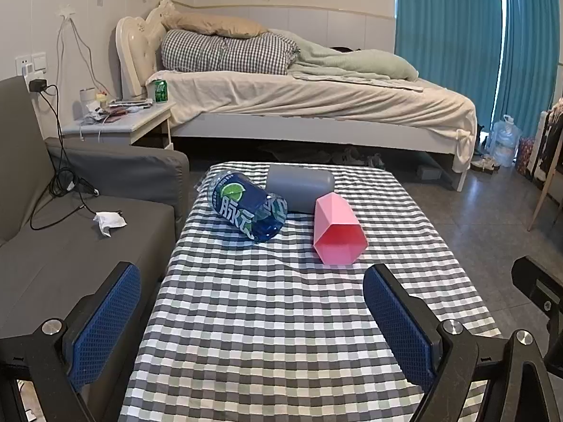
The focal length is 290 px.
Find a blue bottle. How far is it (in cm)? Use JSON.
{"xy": [247, 208], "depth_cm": 37.1}
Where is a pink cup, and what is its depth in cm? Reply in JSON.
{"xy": [337, 234], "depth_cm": 33.6}
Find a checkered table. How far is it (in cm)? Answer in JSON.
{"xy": [286, 335], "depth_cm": 26.2}
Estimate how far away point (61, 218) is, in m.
0.768
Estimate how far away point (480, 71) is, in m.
2.480
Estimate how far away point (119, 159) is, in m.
0.871
